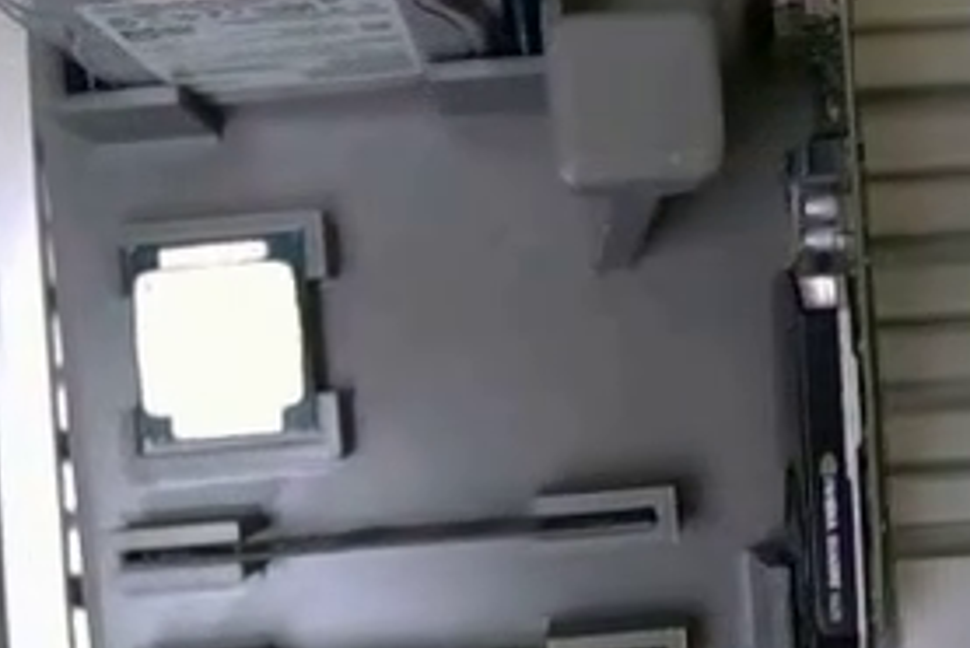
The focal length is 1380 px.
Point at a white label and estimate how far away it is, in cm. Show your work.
Position in the image: (320, 29)
Endpoints: (128, 53), (407, 26)
Size in pixels = sqrt((407 - 128)^2 + (53 - 26)^2) = 280 px
True size: about 6.1 cm
Distance = focal length * true size / size in pixels = 1380 * 6.1 / 280 = 30.1 cm
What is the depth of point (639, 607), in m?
0.362
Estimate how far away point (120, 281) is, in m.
0.357
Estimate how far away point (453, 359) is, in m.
0.362
